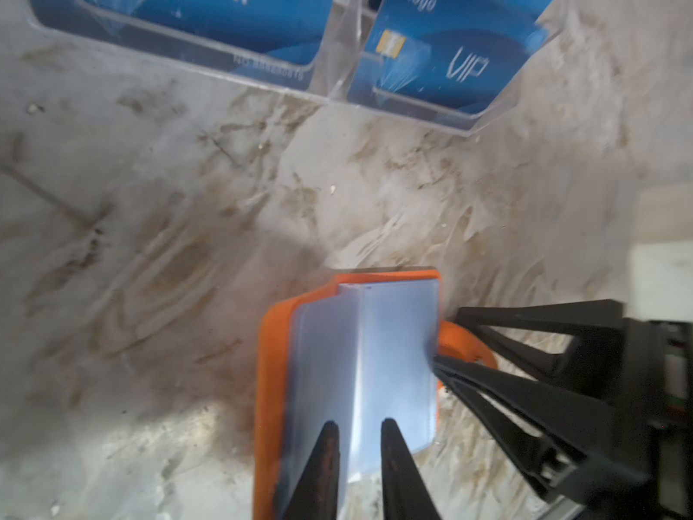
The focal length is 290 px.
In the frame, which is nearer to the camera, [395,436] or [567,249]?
[395,436]

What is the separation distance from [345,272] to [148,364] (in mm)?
89

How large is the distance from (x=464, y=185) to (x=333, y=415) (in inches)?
5.89

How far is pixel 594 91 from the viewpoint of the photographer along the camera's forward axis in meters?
0.25

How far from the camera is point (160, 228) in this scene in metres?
0.12

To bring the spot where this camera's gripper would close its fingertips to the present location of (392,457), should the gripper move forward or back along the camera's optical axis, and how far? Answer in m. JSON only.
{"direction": "back", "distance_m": 0.018}

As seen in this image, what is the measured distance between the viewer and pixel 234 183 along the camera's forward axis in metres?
0.13

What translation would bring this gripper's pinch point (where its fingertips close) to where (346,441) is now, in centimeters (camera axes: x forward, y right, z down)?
(4.3, -0.3, 2.5)

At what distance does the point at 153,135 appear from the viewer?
113 millimetres

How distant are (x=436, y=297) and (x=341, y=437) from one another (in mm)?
91

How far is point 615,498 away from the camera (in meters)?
0.10

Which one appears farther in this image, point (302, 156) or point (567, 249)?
point (567, 249)

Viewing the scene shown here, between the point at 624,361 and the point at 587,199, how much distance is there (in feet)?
0.64

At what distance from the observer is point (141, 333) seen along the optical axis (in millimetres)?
114

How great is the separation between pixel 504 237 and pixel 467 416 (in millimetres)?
122

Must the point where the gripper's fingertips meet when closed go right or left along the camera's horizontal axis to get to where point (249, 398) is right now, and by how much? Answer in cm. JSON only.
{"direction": "left", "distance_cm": 4.7}

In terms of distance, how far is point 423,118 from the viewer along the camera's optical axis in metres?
0.16

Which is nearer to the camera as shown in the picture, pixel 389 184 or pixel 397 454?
pixel 397 454

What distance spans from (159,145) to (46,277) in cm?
5.5

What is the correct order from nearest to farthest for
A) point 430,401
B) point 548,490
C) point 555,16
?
point 548,490 → point 430,401 → point 555,16

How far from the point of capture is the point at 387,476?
2.84 inches

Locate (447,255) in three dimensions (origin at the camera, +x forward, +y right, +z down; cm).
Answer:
(18.2, 6.5, -0.2)

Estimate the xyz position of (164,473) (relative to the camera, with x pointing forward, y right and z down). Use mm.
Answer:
(118, -73, 81)

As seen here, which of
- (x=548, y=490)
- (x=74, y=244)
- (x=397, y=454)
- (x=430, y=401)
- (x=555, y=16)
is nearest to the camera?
(x=397, y=454)

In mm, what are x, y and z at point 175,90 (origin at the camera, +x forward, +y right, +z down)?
(116, -64, -59)

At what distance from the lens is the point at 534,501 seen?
9.71 inches

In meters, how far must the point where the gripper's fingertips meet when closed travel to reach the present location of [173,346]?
0.08
